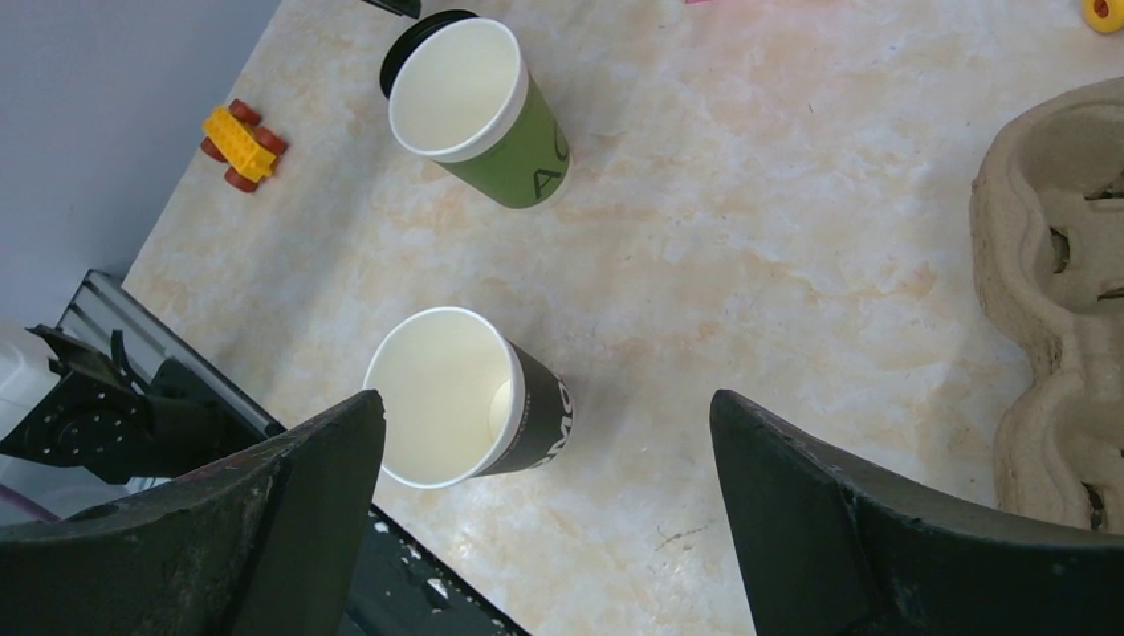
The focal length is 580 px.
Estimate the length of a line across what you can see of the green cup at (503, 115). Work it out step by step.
True size ≈ 11.8 cm
Edges: (406, 58), (569, 154)
Size in pixels = √((569 - 406)² + (154 - 58)²) = 189 px
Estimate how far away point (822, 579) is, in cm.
8.7
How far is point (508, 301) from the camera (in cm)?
40.4
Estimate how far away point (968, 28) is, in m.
0.33
